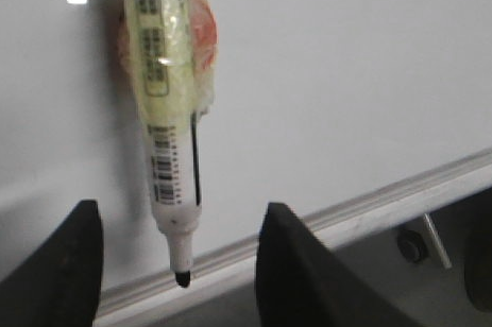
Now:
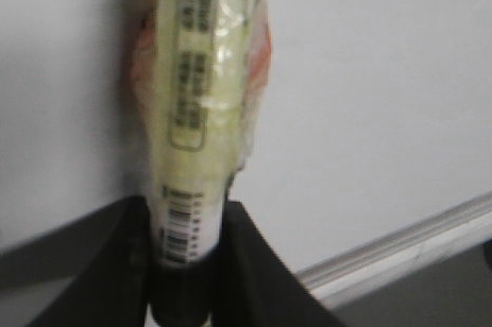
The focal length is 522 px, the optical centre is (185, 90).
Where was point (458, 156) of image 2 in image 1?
[383, 142]
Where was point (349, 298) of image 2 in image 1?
hidden
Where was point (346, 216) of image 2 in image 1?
[296, 187]
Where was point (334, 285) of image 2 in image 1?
hidden
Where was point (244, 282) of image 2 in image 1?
on the gripper
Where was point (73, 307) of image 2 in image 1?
on the gripper
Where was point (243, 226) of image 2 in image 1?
on the gripper
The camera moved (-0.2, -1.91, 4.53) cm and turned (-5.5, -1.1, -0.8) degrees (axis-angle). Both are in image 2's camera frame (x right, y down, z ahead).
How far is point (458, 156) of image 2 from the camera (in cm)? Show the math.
Match in image 1: (383, 142)
Lens distortion: small
Without the rotation = (383, 142) rotated by (5.5, 1.1, 0.8) degrees = (393, 95)
Disparity in x = 393 - 458 = -65 px
Pixels from centre = 393 - 185 = 208 px
Depth = (focal length × move right - pixels from centre × move ahead) / disparity = (522 × (-0.2) - 208 × 4.53) / (-65) = (-104.4 - 942.24) / (-65) = -1046.64 / (-65) = 16.1 cm
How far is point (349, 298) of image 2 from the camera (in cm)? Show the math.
Match in image 1: hidden, so can't triangulate
Depth ≈ 16.9 cm
